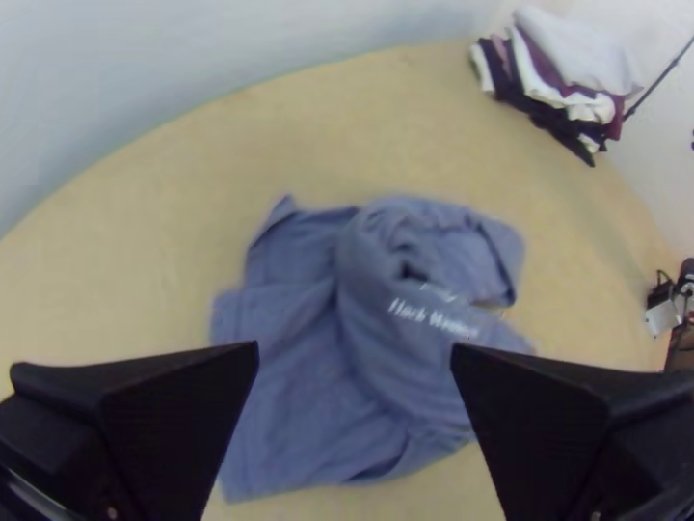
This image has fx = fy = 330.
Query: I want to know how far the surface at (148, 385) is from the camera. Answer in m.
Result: 0.052 metres.
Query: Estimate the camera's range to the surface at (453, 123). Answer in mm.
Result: 449 millimetres.
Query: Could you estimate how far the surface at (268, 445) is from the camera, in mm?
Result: 228 millimetres.
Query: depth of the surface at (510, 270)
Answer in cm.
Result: 29.4 centimetres.
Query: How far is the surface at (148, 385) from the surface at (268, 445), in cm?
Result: 21.5 centimetres.
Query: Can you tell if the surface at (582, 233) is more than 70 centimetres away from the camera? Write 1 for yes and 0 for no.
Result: 0
